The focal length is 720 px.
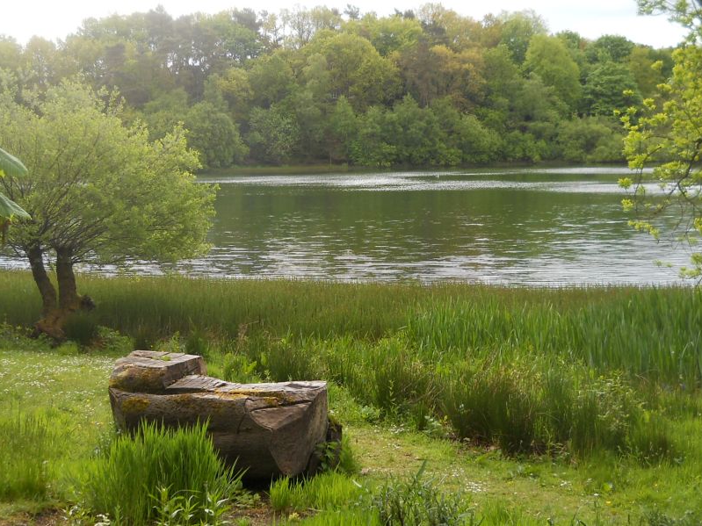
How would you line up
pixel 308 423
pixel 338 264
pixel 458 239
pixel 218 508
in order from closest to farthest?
pixel 218 508 < pixel 308 423 < pixel 338 264 < pixel 458 239

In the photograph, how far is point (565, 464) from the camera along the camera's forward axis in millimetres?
6688

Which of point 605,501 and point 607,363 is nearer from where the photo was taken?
point 605,501

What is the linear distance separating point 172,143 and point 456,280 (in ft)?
36.4

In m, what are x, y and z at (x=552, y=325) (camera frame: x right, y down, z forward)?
(3.16, 0.98, 11.37)

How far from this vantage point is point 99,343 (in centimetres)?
1399

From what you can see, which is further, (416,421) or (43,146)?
(43,146)

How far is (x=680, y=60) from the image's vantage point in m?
10.5

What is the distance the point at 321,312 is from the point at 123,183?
495cm

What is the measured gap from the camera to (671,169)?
11.0m

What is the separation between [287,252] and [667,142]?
2225 centimetres

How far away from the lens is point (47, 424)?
6.54m

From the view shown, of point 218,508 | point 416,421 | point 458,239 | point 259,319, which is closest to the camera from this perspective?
point 218,508

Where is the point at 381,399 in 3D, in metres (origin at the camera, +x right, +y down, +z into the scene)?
(0.36, 1.59, 8.46)

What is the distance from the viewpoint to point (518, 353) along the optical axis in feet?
33.5

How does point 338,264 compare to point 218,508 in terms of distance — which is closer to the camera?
point 218,508

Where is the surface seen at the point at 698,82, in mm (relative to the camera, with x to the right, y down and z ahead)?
(4871, -2522, 10146)

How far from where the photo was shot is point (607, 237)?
3546 centimetres

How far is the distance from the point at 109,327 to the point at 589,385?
10.3 metres

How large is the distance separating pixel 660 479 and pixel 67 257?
12.6m

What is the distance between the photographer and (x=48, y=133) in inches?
574

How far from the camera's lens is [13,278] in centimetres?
1887

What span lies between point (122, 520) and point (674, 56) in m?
9.64
